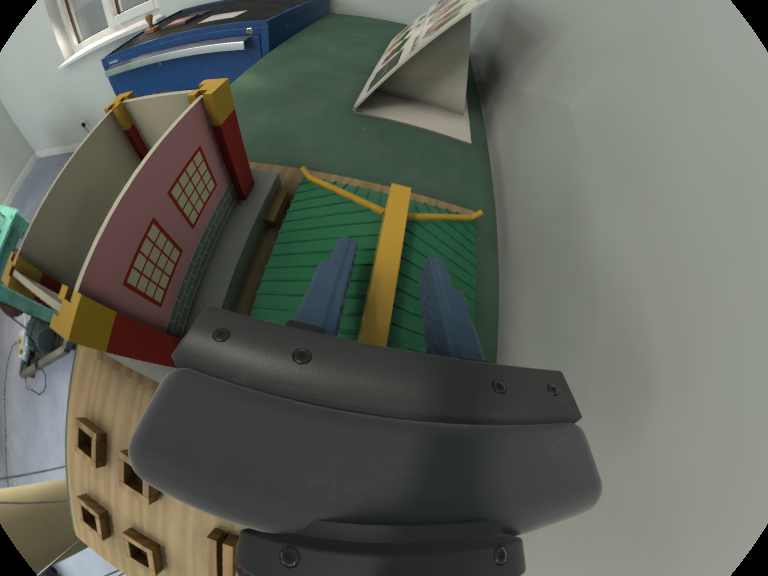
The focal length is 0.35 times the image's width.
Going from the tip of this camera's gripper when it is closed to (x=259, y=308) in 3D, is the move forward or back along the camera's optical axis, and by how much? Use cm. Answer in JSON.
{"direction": "forward", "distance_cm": 4.9}

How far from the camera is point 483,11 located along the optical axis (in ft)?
1.658

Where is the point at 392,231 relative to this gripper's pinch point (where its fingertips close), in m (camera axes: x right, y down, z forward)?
(0.002, -0.021, 0.014)

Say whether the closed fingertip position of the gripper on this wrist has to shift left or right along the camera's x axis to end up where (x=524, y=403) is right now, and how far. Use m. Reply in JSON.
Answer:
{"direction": "right", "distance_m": 0.034}

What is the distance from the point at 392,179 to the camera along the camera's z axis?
1.036ft

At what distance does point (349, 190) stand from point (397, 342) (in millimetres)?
149

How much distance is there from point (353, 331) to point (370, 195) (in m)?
0.136

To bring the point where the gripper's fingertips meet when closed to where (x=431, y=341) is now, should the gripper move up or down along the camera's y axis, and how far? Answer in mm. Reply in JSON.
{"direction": "down", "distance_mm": 37}

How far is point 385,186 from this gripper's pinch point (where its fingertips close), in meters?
0.171

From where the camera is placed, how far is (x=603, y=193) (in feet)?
0.524

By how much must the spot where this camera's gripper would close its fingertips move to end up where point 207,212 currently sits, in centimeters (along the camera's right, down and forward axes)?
(-14.3, -4.6, 2.7)

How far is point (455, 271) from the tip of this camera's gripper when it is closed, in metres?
0.099

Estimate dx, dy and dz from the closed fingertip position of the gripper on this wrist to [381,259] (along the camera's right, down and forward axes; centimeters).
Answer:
(-0.4, -0.3, 0.6)

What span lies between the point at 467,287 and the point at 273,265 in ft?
0.561

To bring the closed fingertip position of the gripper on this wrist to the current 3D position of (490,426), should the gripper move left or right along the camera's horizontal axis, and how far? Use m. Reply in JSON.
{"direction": "right", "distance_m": 0.022}

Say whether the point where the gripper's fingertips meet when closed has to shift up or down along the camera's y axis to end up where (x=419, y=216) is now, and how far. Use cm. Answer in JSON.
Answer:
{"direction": "up", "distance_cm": 4.2}

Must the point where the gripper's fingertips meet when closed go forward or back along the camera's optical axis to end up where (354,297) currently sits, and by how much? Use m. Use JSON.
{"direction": "forward", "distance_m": 0.022}

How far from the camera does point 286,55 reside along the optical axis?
413mm

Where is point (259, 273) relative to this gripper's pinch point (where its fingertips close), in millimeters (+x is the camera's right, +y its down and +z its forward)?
(-117, 1, 79)

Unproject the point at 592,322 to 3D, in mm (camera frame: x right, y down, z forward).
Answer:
(155, 26, 159)
